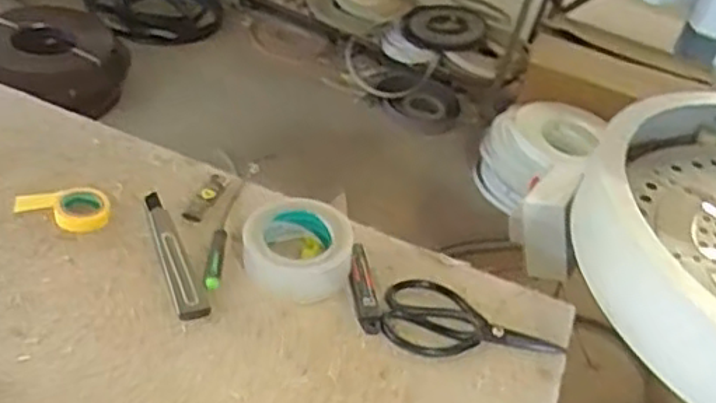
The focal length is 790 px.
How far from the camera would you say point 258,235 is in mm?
839

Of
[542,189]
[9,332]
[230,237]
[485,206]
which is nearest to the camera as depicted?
[9,332]

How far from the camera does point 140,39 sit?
2.821 metres

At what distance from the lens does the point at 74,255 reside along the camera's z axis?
2.708ft

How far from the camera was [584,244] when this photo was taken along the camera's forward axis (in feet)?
3.458

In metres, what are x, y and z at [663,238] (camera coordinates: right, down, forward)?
(0.389, 0.047, 1.000)

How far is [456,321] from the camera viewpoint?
0.829 m

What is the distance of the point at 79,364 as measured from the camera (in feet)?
2.362

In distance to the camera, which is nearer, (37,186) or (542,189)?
(37,186)

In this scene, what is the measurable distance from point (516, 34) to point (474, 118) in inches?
12.54

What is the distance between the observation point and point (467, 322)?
828 millimetres

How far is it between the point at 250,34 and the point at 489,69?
0.871m

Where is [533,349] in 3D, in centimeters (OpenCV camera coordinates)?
(18.2, 15.4, 81.7)

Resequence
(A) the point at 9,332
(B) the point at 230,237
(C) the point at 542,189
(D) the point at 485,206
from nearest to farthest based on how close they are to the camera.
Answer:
1. (A) the point at 9,332
2. (B) the point at 230,237
3. (C) the point at 542,189
4. (D) the point at 485,206

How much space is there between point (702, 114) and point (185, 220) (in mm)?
801

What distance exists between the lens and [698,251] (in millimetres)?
994

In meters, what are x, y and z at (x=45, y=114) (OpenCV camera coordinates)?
(-0.396, -0.111, 0.996)

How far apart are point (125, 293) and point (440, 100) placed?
205.5cm

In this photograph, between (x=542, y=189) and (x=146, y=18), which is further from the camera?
(x=146, y=18)

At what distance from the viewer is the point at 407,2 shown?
9.149 feet

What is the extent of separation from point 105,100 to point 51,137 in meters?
1.428

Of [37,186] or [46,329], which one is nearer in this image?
[46,329]

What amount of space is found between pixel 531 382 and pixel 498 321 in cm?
8.1
